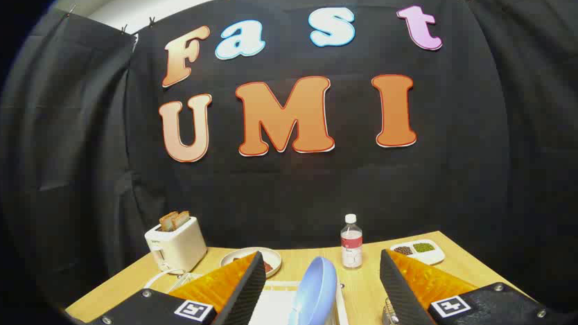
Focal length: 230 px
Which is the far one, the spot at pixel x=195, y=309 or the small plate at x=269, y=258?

The small plate at x=269, y=258.

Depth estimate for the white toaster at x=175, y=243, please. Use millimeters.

551 millimeters.

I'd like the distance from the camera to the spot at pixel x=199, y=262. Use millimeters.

655 millimeters.

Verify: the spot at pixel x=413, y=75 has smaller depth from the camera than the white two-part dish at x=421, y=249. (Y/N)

N.

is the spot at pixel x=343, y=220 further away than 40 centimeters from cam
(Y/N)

Y.

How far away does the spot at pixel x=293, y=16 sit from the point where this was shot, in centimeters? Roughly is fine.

75 centimeters.

